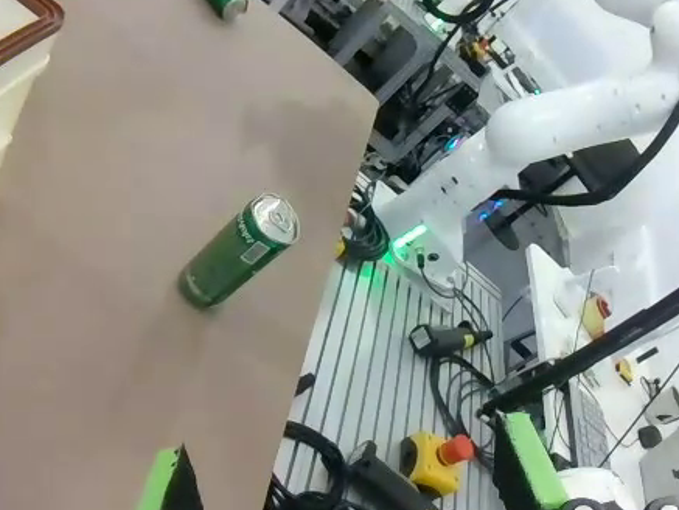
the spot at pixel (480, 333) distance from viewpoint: 1137 mm
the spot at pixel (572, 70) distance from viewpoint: 3114 mm
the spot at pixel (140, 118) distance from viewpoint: 639 mm
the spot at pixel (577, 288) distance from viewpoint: 1351 mm
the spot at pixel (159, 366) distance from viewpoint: 480 mm
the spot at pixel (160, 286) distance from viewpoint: 529 mm
